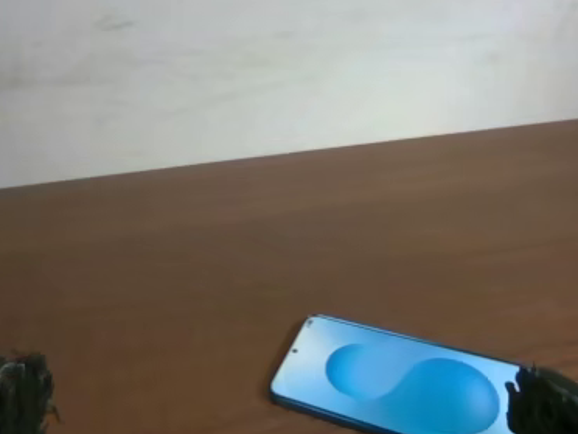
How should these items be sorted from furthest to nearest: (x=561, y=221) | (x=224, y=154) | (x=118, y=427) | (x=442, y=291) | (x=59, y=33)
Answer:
(x=224, y=154)
(x=59, y=33)
(x=561, y=221)
(x=442, y=291)
(x=118, y=427)

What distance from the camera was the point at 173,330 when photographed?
1.202 feet

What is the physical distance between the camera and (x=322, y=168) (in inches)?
23.42

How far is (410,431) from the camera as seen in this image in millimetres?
276

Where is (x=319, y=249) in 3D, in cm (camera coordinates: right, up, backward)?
(2.7, -2.9, -44.9)

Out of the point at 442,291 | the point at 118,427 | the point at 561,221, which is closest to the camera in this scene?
the point at 118,427

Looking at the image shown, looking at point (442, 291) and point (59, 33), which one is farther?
point (59, 33)

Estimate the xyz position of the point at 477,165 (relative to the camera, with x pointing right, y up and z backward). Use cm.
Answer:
(21.8, 5.9, -58.0)

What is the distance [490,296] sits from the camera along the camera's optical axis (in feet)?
1.257

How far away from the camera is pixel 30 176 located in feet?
1.923

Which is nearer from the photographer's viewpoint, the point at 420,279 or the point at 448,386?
the point at 448,386

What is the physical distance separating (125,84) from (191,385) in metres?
0.367

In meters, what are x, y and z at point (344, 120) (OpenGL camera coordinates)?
(0.069, 0.120, -0.629)

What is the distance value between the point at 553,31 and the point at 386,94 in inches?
8.96

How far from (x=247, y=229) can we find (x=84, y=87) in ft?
0.819

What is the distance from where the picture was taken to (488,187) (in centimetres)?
53.4

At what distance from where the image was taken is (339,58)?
59.1 centimetres

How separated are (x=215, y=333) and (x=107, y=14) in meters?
0.361

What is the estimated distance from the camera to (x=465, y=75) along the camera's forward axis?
0.631 metres

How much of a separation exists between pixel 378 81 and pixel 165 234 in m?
0.318

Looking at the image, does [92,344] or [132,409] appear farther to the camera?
[92,344]

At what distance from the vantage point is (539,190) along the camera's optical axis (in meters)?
0.525

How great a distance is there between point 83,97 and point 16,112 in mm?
74
